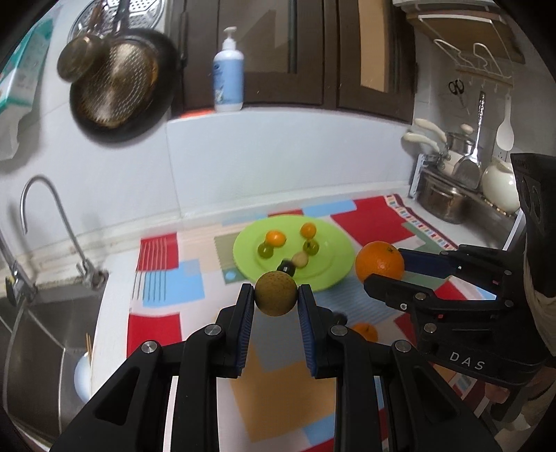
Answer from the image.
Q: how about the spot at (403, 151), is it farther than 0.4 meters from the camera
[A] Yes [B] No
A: [A]
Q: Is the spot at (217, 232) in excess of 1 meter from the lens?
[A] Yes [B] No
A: [B]
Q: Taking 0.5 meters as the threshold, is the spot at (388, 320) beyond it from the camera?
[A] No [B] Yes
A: [A]
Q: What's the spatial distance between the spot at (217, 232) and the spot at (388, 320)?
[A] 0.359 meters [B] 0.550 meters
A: [A]
